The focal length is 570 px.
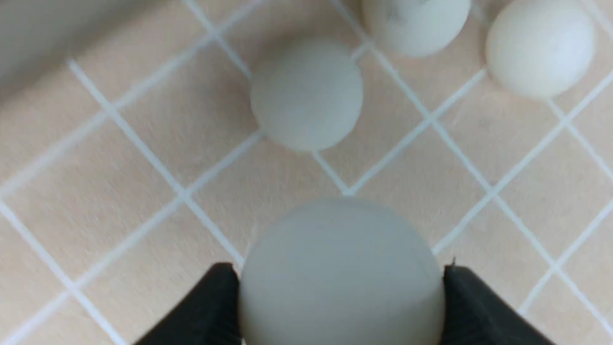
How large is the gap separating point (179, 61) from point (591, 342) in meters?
0.20

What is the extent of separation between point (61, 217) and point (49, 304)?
2.9 cm

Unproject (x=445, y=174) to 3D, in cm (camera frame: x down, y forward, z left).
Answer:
(0.1, 22.4, -5.5)

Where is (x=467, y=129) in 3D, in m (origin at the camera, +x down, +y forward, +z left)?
(-0.018, 0.229, -0.066)

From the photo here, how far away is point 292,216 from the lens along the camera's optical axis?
109 mm

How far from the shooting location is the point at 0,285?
0.621ft

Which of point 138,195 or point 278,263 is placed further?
point 138,195

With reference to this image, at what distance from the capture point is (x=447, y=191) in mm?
224

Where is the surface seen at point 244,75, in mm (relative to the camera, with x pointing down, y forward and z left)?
(-36, 213, 23)

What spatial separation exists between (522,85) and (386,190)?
6.7cm

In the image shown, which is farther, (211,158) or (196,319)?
(211,158)

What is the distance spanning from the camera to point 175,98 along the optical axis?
207 mm

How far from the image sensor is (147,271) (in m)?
0.20

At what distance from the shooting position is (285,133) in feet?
0.63

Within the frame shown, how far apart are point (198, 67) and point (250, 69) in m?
0.02

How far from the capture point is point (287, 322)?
0.10 m

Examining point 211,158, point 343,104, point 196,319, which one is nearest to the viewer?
point 196,319

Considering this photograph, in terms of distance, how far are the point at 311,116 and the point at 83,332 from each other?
104mm

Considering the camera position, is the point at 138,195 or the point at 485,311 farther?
the point at 138,195

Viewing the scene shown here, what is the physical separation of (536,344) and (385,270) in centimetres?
2.7

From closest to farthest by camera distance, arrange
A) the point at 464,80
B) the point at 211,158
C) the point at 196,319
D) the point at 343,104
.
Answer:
the point at 196,319 → the point at 343,104 → the point at 211,158 → the point at 464,80

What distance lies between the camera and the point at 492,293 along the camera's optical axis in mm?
102

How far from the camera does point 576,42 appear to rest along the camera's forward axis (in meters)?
0.20
